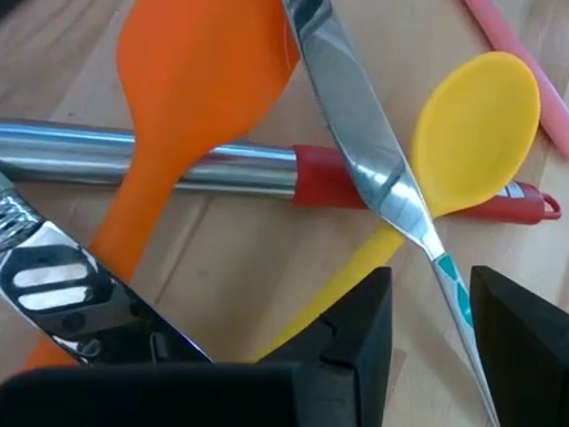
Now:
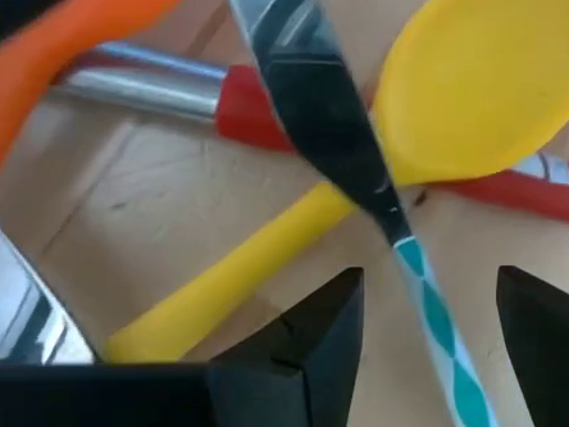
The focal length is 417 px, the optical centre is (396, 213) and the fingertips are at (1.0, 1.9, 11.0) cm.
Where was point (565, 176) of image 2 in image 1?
[518, 192]
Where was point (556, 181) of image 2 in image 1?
[515, 196]
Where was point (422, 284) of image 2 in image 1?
[456, 285]
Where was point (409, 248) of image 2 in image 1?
[445, 261]
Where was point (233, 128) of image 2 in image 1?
[309, 195]
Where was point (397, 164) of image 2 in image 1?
[430, 202]
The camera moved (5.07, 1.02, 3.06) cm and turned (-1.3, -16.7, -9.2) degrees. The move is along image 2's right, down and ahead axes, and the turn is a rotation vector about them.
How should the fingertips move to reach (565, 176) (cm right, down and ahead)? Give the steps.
In image 1: (518, 192)
Lens distortion: small
Corrected for the turn = (518, 192) rotated by (1.3, 16.7, 9.2) degrees = (670, 212)
Shift in x = 670 - 565 = 105 px
Pixels from centre = 670 - 396 = 274 px
Depth = (focal length * move right - pixels from centre * move ahead) / shift = (417 * 5.07 - 274 * 3.06) / 105 = (2114.19 - 838.44) / 105 = 1275.75 / 105 = 12.2 cm
Right of the camera = (x - centre x) * depth / focal length = (565 - 396) * 12.2 / 417 = 4.9 cm
Down from the camera = (y - centre y) * depth / focal length = (176 - 213) * 12.2 / 417 = -1.1 cm
Offset = (right, down, depth) - fingertips = (4.9, -1.1, 12.2) - (1.0, 1.9, 11.0) = (3.9, -3.0, 1.2) cm
Would closing now pinch that exact spot? no
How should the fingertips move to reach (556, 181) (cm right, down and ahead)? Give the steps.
In image 1: (515, 196)
Lens distortion: small
Corrected for the turn = (515, 196) rotated by (1.3, 16.7, 9.2) degrees = (665, 216)
Shift in x = 665 - 556 = 109 px
Pixels from centre = 665 - 396 = 269 px
Depth = (focal length * move right - pixels from centre * move ahead) / shift = (417 * 5.07 - 269 * 3.06) / 109 = (2114.19 - 823.14) / 109 = 1291.05 / 109 = 11.8 cm
Right of the camera = (x - centre x) * depth / focal length = (556 - 396) * 11.8 / 417 = 4.5 cm
Down from the camera = (y - centre y) * depth / focal length = (181 - 213) * 11.8 / 417 = -0.9 cm
Offset = (right, down, depth) - fingertips = (4.5, -0.9, 11.8) - (1.0, 1.9, 11.0) = (3.5, -2.8, 0.8) cm
Would closing now pinch that exact spot? no
